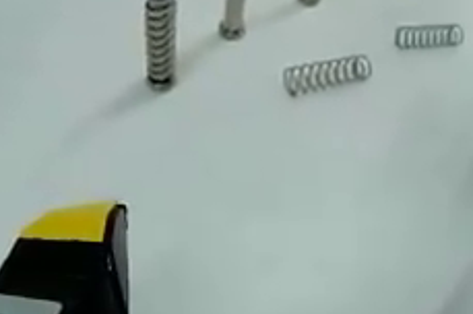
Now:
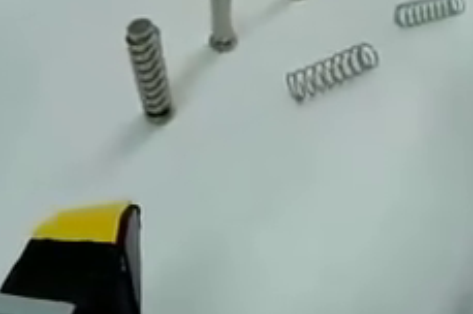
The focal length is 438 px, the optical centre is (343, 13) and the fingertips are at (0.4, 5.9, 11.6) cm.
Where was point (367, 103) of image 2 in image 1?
[357, 110]
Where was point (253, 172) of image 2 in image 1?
[238, 151]
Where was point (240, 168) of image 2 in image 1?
[228, 146]
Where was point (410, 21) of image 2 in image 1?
[408, 44]
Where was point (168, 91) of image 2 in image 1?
[173, 62]
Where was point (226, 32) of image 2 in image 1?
[236, 21]
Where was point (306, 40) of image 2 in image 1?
[309, 43]
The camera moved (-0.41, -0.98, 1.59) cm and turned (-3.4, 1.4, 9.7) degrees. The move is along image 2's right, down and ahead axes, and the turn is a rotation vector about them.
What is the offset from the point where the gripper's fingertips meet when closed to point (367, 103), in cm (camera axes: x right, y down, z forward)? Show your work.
Same point in image 1: (357, 110)
Lens distortion: small
Corrected for the turn = (357, 110) rotated by (3.4, -1.4, -9.7) degrees = (360, 80)
Disparity in y = 80 − 103 = -23 px
Pixels from centre = 80 − 13 = 67 px
Depth = (focal length × move down − pixels from centre × move ahead) / disparity = (438 × (-0.98) − 67 × 1.59) / (-23) = (-429.24 − 106.53) / (-23) = -535.77 / (-23) = 23.3 cm
Right of the camera = (x − centre x) × depth / focal length = (367 − 343) × 23.3 / 438 = 1.3 cm
Down from the camera = (y − centre y) × depth / focal length = (103 − 13) × 23.3 / 438 = 4.8 cm
Offset = (right, down, depth) − fingertips = (1.3, 4.8, 23.3) − (0.4, 5.9, 11.6) = (0.9, -1.1, 11.7) cm
If I closed now, would that point be between the fingertips? no
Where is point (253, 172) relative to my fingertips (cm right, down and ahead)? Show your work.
Same point in image 1: (238, 151)
Lens distortion: large, but it mostly cancels out here
Corrected for the turn = (238, 151) rotated by (3.4, -1.4, -9.7) degrees = (251, 140)
Disparity in y = 140 − 172 = -32 px
Pixels from centre = 140 − 13 = 127 px
Depth = (focal length × move down − pixels from centre × move ahead) / disparity = (438 × (-0.98) − 127 × 1.59) / (-32) = (-429.24 − 201.93) / (-32) = -631.17 / (-32) = 19.7 cm
Right of the camera ≈ -4.3 cm
Down from the camera ≈ 7.6 cm
Offset = (right, down, depth) − fingertips = (-4.3, 7.6, 19.7) − (0.4, 5.9, 11.6) = (-4.7, 1.7, 8.1) cm
If I closed now, would that point be between the fingertips? no
